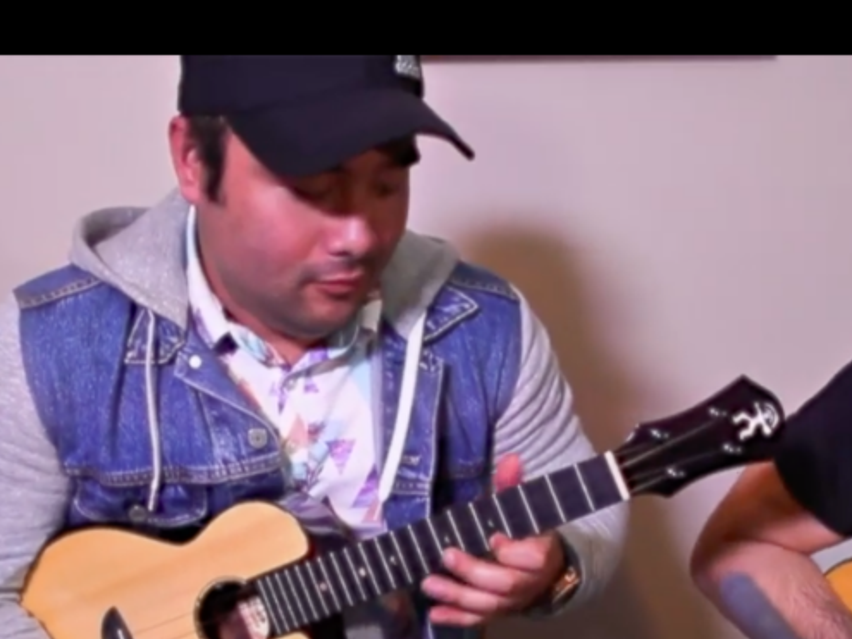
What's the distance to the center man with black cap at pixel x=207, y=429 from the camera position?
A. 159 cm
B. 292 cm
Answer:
A. 159 cm
